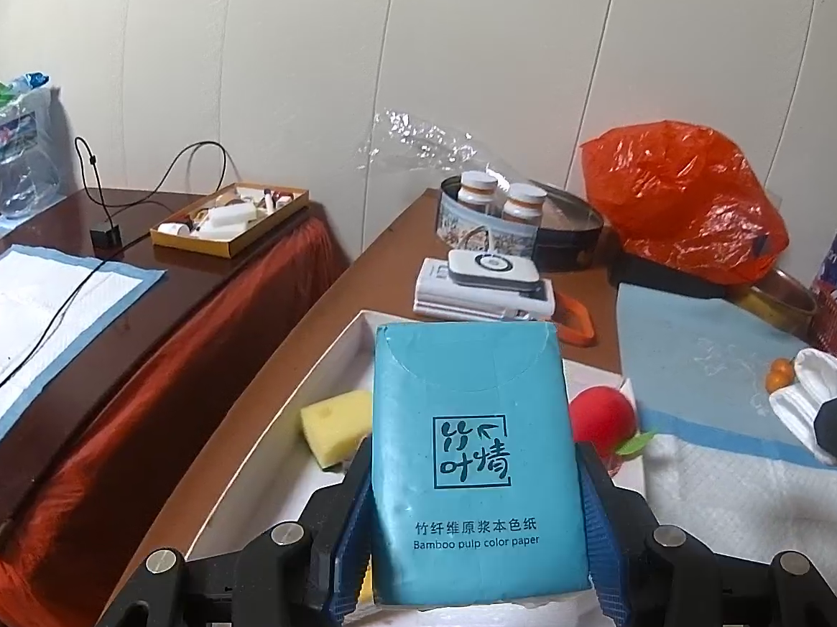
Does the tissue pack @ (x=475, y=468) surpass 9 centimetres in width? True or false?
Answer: False
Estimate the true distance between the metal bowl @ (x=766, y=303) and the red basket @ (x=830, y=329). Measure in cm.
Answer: 16.2 centimetres
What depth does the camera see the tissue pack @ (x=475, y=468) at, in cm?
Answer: The tissue pack @ (x=475, y=468) sits about 9.7 centimetres away.
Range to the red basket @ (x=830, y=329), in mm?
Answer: Roughly 563 millimetres.
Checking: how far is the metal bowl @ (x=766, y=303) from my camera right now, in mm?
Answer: Looks like 555 millimetres.
